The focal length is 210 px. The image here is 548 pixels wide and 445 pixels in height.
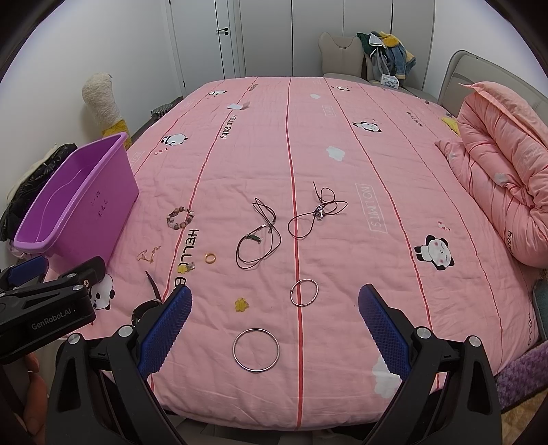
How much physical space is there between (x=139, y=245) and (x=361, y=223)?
0.49 metres

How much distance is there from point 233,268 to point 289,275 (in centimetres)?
10.2

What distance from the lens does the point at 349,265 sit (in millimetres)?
369

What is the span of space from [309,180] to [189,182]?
0.31m

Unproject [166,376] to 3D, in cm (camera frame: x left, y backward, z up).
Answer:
(17.5, -24.8, -22.9)

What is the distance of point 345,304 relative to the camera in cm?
32.6

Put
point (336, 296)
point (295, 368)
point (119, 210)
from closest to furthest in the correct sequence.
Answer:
point (295, 368) < point (336, 296) < point (119, 210)

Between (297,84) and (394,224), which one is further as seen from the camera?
(297,84)

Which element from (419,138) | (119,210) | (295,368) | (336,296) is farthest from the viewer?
(419,138)

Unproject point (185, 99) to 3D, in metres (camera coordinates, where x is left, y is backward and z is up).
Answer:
(0.545, -1.005, 0.816)

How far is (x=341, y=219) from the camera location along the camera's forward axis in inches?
17.05

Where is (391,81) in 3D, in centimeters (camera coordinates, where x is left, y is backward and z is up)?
(-97.8, -122.2, 128.5)

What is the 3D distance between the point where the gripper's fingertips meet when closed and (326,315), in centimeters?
22.5

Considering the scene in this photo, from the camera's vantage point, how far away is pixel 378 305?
0.09 m

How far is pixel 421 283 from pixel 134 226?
651mm

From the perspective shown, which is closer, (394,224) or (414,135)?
(394,224)

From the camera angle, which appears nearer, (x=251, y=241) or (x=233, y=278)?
(x=233, y=278)

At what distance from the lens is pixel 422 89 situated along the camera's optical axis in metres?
1.54

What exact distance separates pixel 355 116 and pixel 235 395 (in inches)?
39.55

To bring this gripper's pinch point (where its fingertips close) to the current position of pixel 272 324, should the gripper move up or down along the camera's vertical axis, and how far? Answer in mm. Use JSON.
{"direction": "down", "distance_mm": 107}

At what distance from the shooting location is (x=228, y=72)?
86.04 inches

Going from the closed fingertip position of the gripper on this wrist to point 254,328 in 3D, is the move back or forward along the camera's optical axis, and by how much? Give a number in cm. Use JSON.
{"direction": "forward", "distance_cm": 17.8}

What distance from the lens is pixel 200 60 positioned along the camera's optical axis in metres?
2.01

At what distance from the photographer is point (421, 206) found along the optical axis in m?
0.46

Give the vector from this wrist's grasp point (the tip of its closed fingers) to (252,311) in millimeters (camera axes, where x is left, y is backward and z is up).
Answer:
(37, -195, -89)

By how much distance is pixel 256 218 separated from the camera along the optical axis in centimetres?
44.2

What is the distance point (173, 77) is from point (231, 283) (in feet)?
10.58
